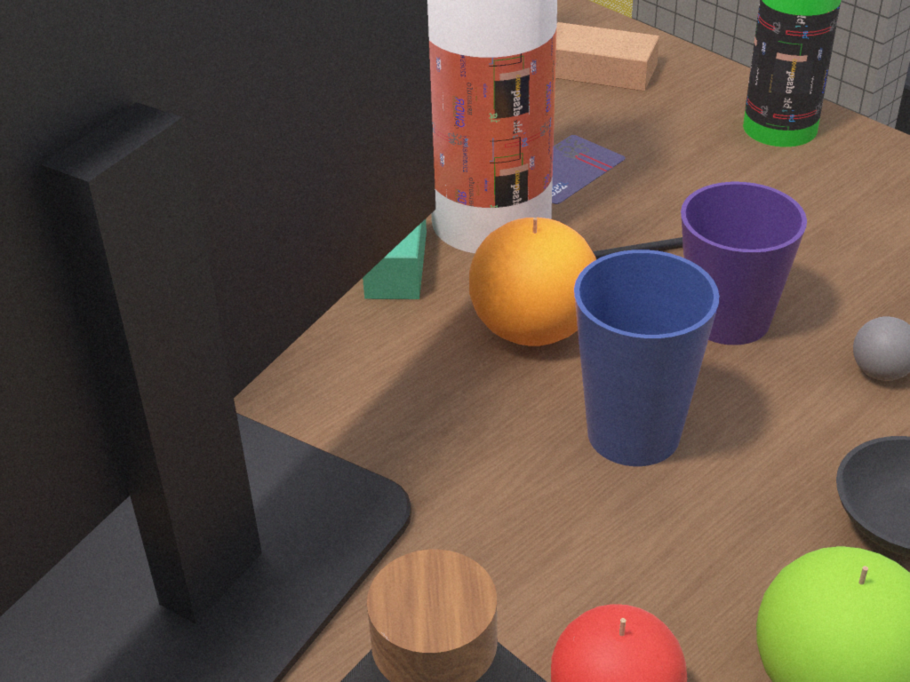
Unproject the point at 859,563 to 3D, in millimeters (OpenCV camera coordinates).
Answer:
(188, 103, 605)

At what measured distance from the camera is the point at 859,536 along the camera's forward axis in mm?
717

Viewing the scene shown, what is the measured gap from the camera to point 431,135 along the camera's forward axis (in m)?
0.774

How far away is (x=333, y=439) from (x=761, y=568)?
0.855ft

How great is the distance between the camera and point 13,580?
57.5 centimetres

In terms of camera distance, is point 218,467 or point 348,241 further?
point 348,241

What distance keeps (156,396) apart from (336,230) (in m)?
0.176

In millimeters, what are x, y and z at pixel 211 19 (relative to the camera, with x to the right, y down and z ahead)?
(-106, -141, 568)

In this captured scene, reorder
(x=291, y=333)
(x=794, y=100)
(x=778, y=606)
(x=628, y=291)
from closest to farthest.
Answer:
(x=778, y=606) → (x=291, y=333) → (x=628, y=291) → (x=794, y=100)

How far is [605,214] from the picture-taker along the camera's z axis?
96.0 centimetres

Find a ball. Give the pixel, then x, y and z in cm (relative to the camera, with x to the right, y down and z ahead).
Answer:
[883,348], at (26.0, 0.5, 78.8)

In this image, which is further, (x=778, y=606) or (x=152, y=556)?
(x=152, y=556)

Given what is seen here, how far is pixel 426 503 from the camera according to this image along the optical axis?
744 millimetres

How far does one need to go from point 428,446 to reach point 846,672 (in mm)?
288

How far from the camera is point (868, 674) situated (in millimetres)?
579

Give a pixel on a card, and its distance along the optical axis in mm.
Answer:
(578, 165), 1010 mm

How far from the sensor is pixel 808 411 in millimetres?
794

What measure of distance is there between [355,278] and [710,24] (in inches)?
57.84

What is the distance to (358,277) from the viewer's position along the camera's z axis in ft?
2.472
